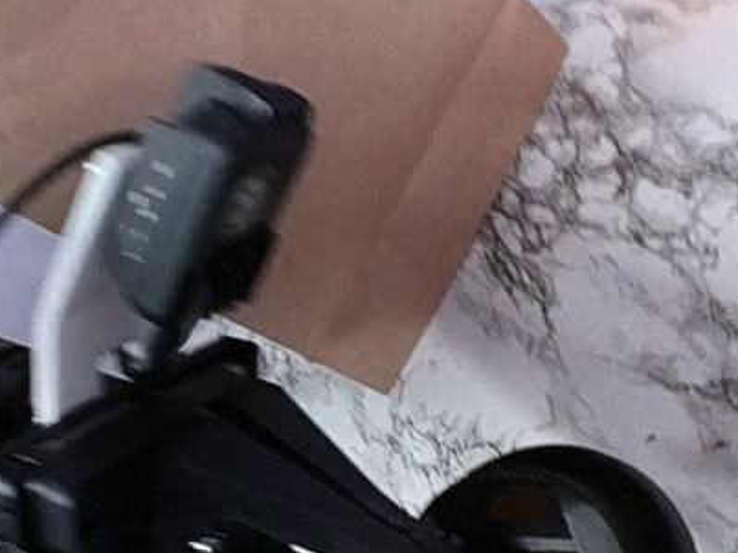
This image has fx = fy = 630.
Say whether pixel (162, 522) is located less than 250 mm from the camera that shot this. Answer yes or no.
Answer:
Yes
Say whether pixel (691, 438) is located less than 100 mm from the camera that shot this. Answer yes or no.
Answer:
No
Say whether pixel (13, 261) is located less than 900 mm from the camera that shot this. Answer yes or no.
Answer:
Yes
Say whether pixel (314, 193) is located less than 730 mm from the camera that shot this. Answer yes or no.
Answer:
Yes
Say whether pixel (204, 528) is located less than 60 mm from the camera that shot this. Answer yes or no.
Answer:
No
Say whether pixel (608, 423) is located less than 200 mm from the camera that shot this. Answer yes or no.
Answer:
No
